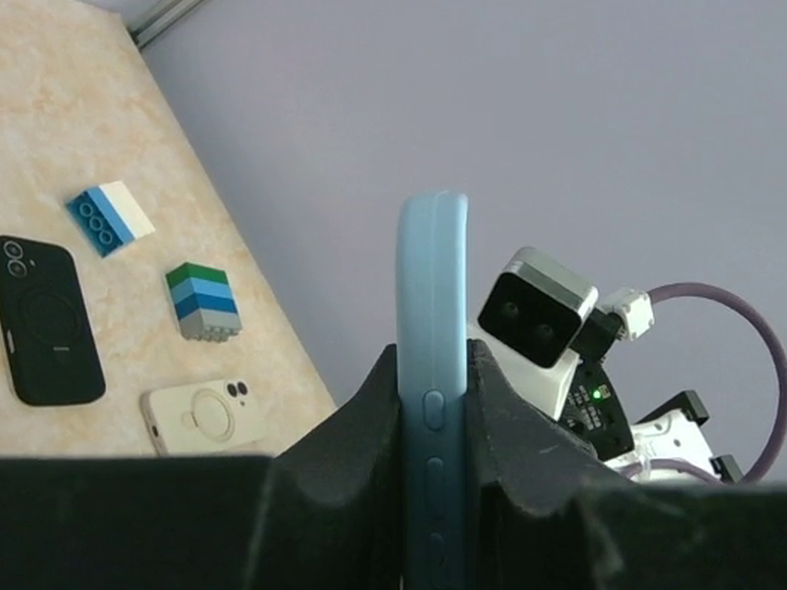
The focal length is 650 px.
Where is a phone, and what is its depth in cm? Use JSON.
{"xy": [48, 337], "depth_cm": 52.8}
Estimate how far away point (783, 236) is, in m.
0.80
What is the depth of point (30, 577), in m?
0.03
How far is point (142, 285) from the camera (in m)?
0.67
